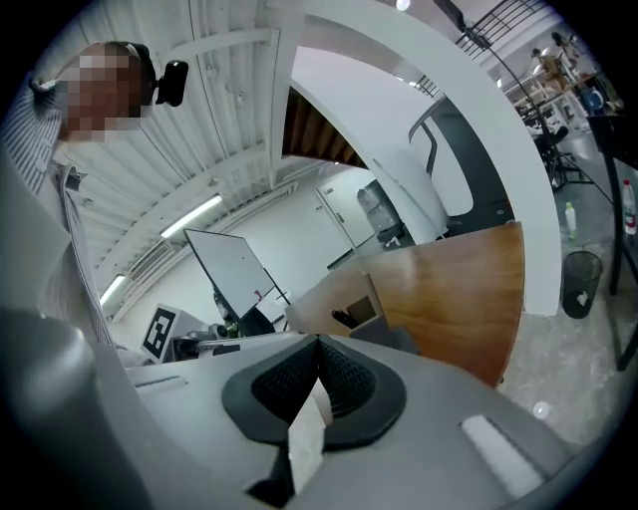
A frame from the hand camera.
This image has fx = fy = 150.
Looking at this photo, is point (436, 198) farther from the camera than the pen holder @ (361, 312)? Yes or no? -> yes
Could you estimate how far point (366, 195) is from the camera in centimeters? -> 237.3 centimeters
Tell me the distance from the camera to the dark pen @ (341, 320). Answer in centimeters. -> 18.0 centimeters
What's farther from the viewpoint: point (291, 141) or point (355, 127)? -> point (291, 141)
